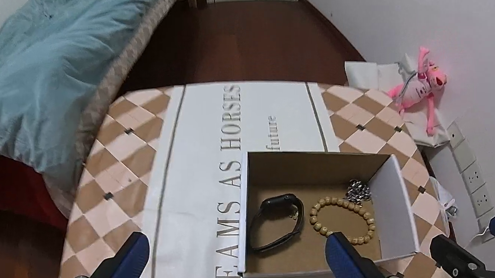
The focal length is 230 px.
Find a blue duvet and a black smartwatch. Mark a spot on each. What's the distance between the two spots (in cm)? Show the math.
Blue duvet: at (47, 98), depth ≈ 27.0 cm
Black smartwatch: at (286, 204), depth ≈ 24.6 cm
Gap across the image ≈ 40.3 cm
Depth gap = 27.0 − 24.6 = 2.4 cm
Total distance = √(gap across the image² + depth gap²) = √(40.3² + 2.4²) = 40.4 cm
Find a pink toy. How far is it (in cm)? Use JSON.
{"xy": [406, 94], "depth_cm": 65.1}
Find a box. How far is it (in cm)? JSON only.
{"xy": [313, 176], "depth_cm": 26.7}
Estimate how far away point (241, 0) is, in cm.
185.5
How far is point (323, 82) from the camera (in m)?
1.082
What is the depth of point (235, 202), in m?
0.279
